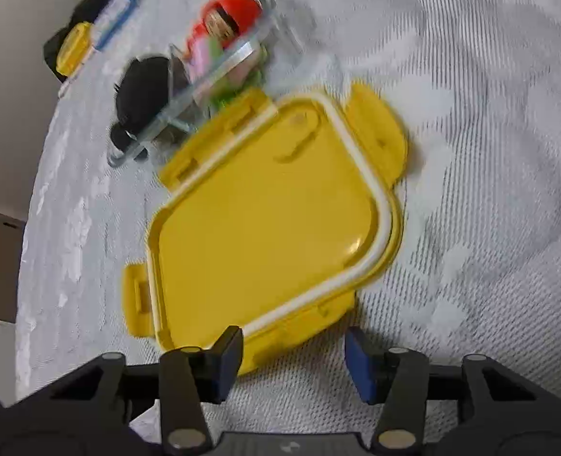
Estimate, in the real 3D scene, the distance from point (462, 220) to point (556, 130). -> About 7.0 cm.
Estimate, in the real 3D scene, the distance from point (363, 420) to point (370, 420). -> About 0.4 cm.
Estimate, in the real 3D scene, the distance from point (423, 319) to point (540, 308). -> About 5.4 cm.
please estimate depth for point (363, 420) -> Somewhere near 15.1 cm.
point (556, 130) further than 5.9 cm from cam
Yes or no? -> yes
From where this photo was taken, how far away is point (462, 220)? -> I'd estimate 15.1 cm.
